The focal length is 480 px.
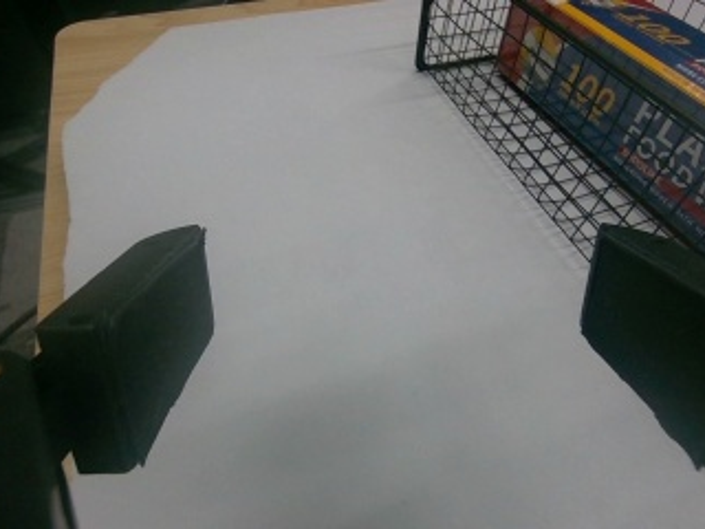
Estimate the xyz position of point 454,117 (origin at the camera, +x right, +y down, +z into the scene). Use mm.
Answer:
(61, -87, 281)

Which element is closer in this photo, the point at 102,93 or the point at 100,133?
the point at 100,133

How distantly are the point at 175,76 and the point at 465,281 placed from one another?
0.230 meters

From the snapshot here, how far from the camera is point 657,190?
0.721 feet

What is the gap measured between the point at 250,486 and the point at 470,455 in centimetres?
7.1

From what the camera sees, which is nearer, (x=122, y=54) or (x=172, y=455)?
(x=172, y=455)

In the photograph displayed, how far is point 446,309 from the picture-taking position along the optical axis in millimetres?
192

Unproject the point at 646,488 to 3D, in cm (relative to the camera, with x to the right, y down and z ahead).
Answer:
(9.4, 7.1, 14.8)

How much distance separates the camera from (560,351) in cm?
18.0

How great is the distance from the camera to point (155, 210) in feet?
0.744

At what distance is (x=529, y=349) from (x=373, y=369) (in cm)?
6.1

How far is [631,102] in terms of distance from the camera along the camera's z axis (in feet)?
0.725

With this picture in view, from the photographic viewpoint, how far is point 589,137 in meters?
0.252

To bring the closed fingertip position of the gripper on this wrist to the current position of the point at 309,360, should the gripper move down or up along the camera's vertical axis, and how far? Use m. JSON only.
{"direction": "down", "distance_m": 0.040}

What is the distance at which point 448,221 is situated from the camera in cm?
22.4

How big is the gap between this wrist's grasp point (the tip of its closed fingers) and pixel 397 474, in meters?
0.083

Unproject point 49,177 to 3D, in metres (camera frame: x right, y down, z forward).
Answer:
(-0.163, -0.047, 0.262)

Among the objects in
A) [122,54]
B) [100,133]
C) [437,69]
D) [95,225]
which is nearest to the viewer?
[95,225]

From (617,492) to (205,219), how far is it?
0.635 feet

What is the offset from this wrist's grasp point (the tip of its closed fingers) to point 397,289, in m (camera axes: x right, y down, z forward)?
(0.011, 0.015, 0.091)

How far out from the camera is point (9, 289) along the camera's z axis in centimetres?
104.0

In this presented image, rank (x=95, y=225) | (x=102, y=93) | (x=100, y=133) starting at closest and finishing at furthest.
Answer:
(x=95, y=225), (x=100, y=133), (x=102, y=93)

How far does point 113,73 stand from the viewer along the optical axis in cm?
33.6

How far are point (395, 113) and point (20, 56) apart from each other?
1.370m

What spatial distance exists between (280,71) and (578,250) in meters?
0.214

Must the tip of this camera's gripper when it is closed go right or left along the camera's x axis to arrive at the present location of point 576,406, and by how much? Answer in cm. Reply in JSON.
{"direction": "right", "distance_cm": 7.1}

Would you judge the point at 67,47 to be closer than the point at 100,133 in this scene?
No
